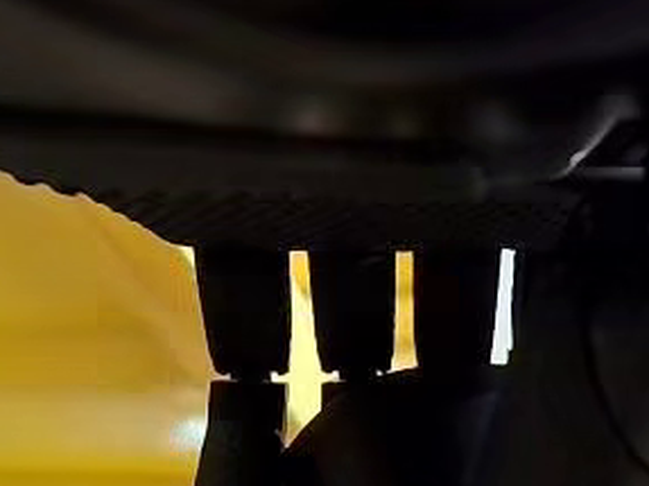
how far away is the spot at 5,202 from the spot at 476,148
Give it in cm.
~14.8cm
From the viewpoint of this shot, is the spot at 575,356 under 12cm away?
yep
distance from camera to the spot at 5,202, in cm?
~17.7cm
